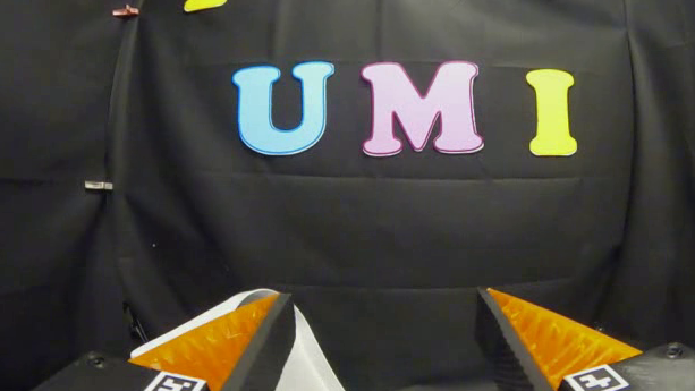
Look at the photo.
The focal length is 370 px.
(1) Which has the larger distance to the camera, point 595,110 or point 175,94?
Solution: point 175,94
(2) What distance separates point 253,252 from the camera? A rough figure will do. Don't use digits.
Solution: one thousand one hundred twenty-one millimetres
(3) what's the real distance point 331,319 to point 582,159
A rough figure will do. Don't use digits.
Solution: nine hundred sixty-nine millimetres
